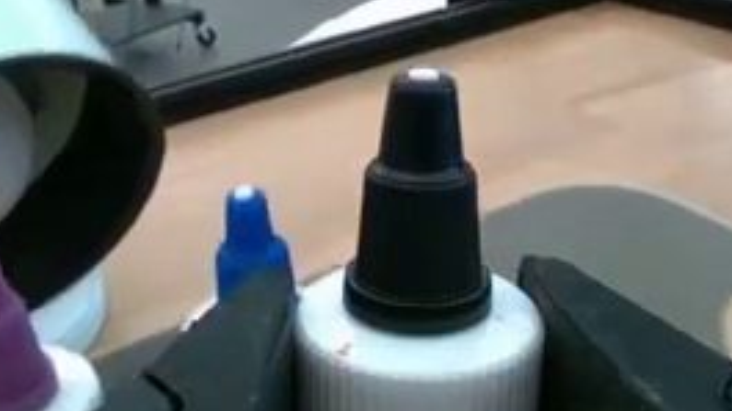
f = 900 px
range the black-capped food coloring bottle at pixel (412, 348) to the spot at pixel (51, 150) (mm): 204
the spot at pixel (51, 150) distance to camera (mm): 264
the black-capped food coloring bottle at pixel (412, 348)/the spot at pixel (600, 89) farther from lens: spot at pixel (600, 89)
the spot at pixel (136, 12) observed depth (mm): 3556
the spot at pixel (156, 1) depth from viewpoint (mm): 3622
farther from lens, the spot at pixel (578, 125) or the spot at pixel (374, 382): spot at pixel (578, 125)
